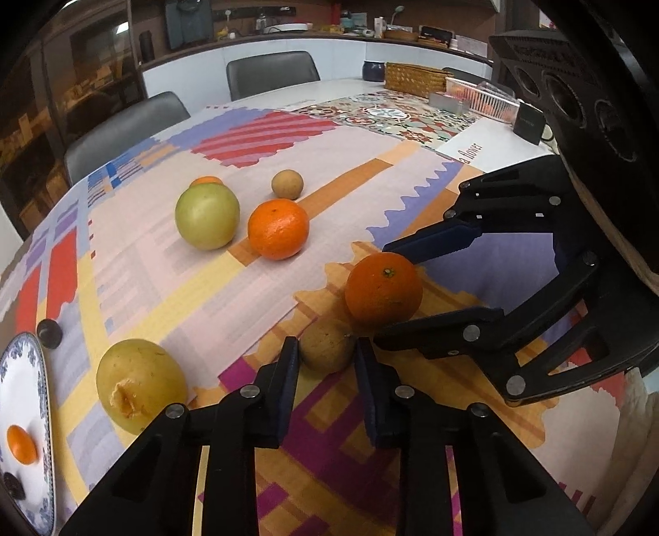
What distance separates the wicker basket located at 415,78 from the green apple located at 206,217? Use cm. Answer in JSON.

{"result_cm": 73.5}

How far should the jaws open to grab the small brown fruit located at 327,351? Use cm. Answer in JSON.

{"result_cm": 2.4}

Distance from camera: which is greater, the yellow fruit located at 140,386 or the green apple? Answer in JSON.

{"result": "green apple"}

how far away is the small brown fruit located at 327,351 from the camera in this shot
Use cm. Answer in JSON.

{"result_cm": 10.6}

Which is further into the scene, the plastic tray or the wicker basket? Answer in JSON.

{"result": "wicker basket"}

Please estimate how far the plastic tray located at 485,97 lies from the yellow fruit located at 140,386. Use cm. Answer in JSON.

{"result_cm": 82.5}

